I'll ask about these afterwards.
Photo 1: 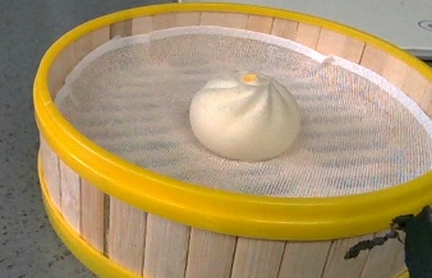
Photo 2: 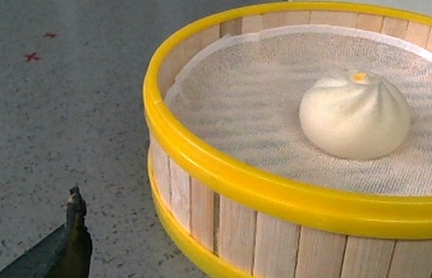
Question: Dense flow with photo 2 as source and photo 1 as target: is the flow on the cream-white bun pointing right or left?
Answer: left

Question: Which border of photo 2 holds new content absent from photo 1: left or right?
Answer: left

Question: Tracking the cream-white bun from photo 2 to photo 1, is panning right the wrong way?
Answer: yes

